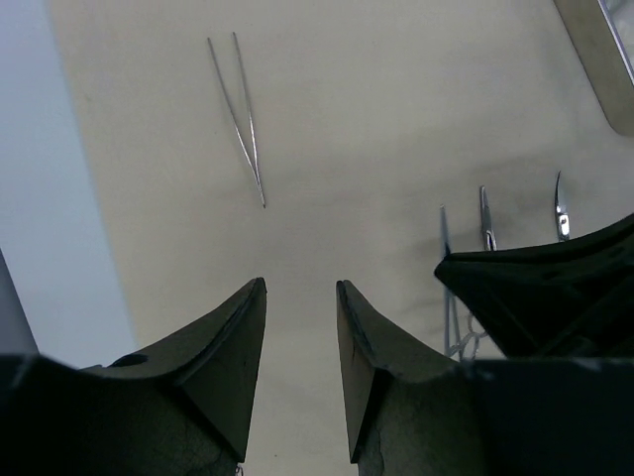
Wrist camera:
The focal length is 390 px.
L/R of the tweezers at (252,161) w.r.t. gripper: Left.
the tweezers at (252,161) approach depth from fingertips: 17.4 centimetres.
